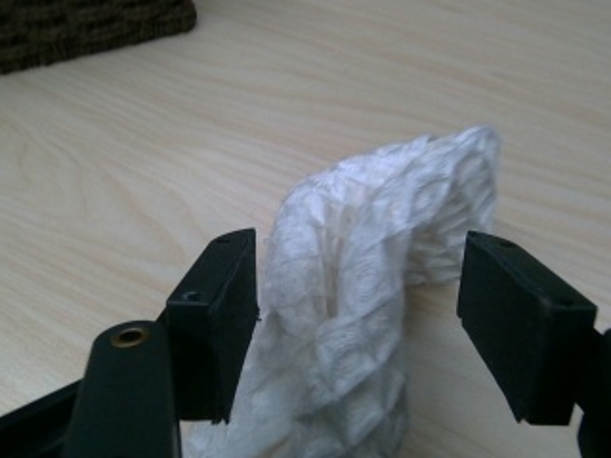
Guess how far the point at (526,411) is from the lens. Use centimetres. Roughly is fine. 7
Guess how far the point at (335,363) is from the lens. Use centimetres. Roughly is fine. 10
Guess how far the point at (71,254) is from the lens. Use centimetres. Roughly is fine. 19
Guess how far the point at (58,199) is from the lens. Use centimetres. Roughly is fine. 21
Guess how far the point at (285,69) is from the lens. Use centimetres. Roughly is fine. 26
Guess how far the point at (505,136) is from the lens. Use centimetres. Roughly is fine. 22
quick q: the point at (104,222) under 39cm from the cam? yes
